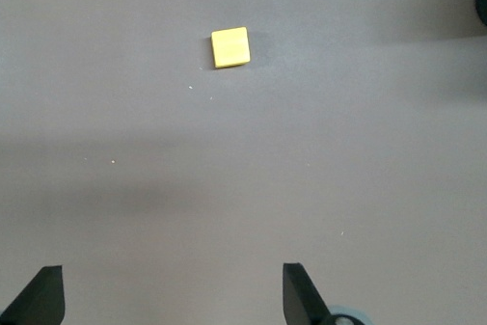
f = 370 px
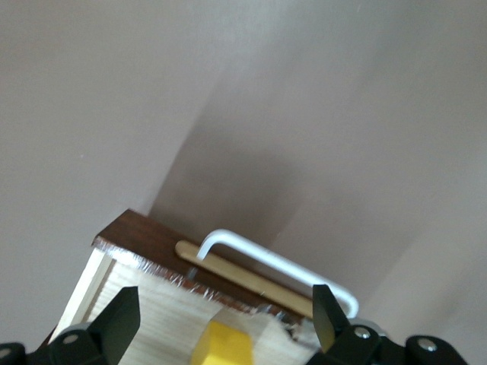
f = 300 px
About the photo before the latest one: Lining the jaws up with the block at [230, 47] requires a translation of 6.1 cm to the right and 14.2 cm up.
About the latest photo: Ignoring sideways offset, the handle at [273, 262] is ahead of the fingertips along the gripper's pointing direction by 10.0 cm.
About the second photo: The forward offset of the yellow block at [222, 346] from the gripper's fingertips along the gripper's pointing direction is 10.6 cm.
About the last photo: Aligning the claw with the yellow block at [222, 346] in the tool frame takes 1.0 cm to the left and 11.0 cm down.
